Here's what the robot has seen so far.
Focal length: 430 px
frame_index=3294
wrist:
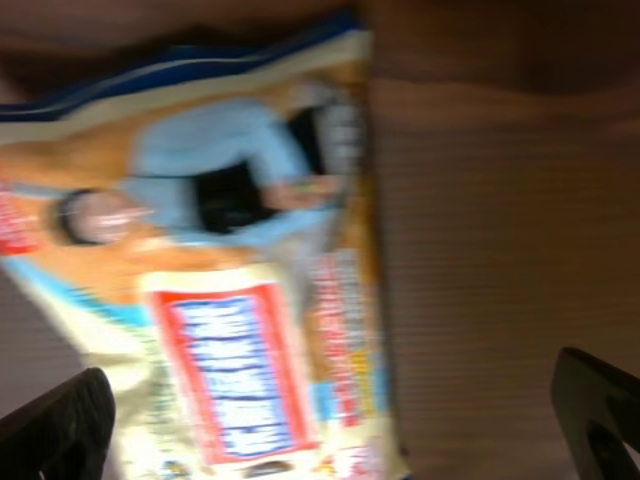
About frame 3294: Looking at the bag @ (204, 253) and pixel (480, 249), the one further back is pixel (480, 249).
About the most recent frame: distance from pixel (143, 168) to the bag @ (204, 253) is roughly 3.0 cm
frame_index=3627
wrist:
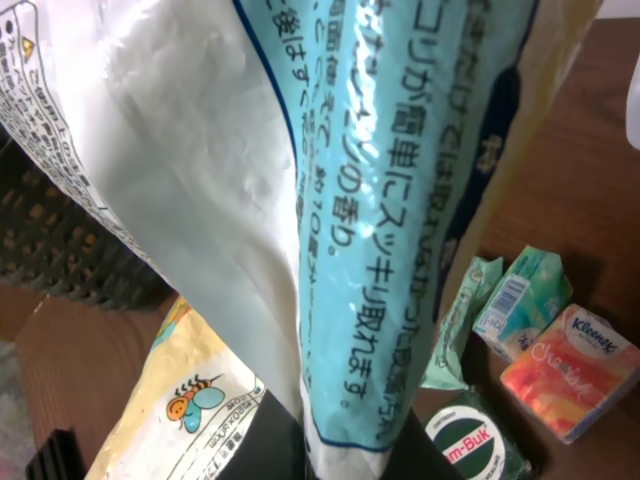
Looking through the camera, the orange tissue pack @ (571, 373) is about 27.1 cm away.
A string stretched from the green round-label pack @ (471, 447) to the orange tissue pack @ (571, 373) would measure 8.0 cm.
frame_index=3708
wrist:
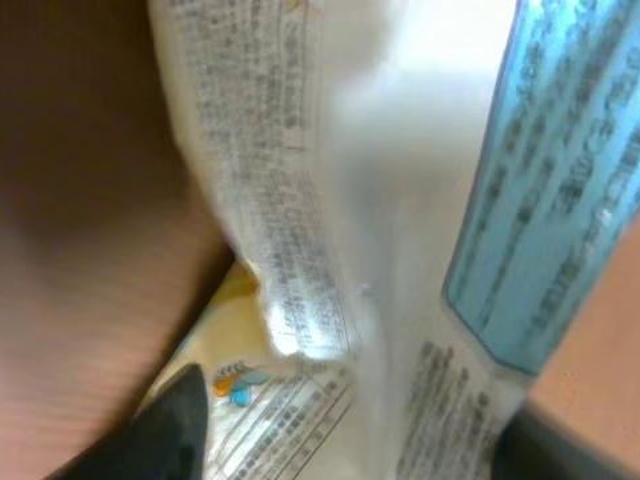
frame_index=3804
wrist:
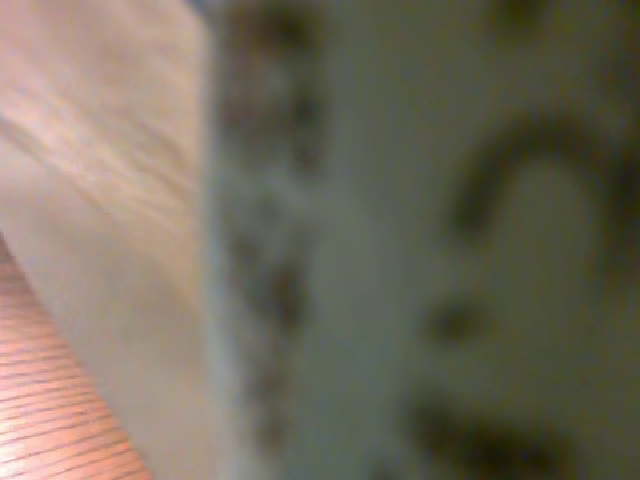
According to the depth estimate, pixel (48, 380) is 14.7 cm from the camera.
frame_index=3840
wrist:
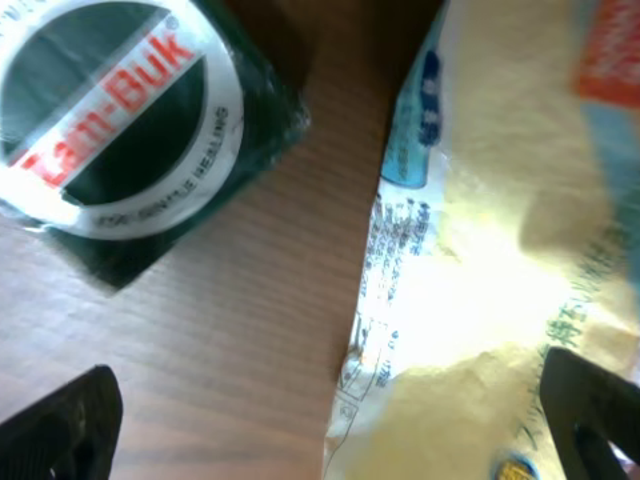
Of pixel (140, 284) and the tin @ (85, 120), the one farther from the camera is pixel (140, 284).
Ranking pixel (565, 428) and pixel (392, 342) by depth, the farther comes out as pixel (392, 342).
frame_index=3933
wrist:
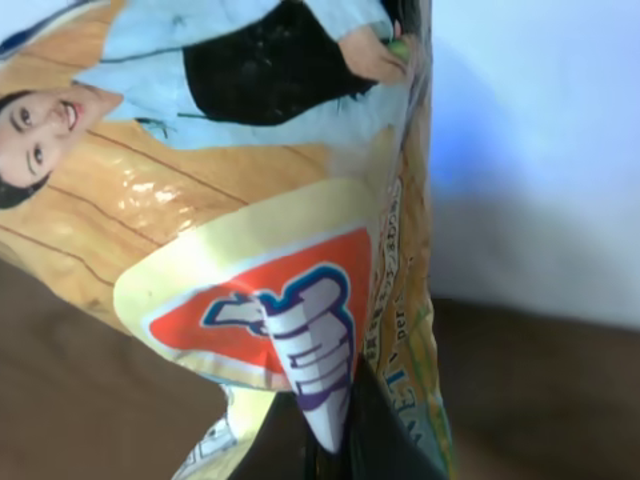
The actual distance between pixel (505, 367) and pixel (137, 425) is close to 28.8 cm.
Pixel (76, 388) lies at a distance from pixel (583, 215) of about 41.6 cm.
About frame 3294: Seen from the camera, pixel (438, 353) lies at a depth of 20.5 cm.
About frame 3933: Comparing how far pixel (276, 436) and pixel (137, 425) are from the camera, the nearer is pixel (276, 436).
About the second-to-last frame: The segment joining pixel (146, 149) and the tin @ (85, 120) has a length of 1.3 cm.
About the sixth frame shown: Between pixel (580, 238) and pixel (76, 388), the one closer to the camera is pixel (580, 238).
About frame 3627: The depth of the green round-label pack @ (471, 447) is 28.6 cm.
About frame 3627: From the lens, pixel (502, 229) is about 38.2 cm away.
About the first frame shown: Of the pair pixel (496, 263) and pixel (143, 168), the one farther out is pixel (496, 263).
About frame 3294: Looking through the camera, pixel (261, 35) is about 14.3 cm away.
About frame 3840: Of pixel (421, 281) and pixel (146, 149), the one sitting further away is pixel (421, 281).
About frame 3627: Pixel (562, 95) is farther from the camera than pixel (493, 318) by 12.4 cm.
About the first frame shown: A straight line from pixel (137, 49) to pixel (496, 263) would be 16.1 cm long.
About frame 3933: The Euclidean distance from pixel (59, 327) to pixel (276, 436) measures 41.9 cm.
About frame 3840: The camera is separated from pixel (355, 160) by 13.2 cm.
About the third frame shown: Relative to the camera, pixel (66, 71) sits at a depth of 10.1 cm.
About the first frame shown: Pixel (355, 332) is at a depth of 15.5 cm.
